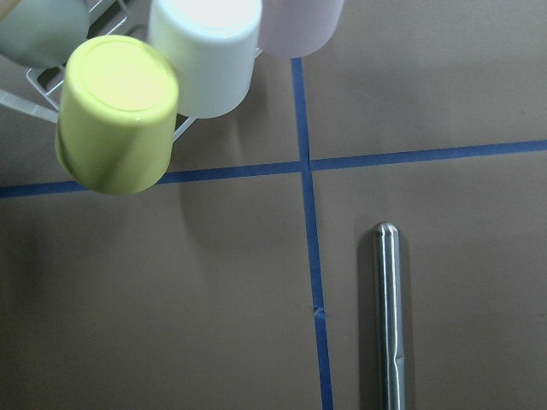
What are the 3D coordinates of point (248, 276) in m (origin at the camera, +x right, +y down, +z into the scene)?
(-0.023, 0.063, 0.361)

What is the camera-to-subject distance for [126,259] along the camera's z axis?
0.359 m

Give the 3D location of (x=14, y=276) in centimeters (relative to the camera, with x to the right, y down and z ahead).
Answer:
(-23.4, 6.2, 35.7)

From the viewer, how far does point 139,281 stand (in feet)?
1.179

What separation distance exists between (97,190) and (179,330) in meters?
0.161

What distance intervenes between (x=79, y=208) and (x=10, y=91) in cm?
12.3

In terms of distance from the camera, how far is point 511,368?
36.7 centimetres

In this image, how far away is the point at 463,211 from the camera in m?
0.365

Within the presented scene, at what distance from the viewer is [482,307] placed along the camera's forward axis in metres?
0.366

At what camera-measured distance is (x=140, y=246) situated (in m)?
0.359

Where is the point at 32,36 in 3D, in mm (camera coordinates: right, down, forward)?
(-159, -113, 260)

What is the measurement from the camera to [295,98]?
362mm

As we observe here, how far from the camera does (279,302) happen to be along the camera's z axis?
36.2 centimetres

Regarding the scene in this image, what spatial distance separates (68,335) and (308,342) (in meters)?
0.217

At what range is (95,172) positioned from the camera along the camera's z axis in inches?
9.62

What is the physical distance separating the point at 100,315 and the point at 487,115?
0.397 m

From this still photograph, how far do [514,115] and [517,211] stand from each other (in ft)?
0.290

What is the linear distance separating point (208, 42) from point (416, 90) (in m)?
0.226
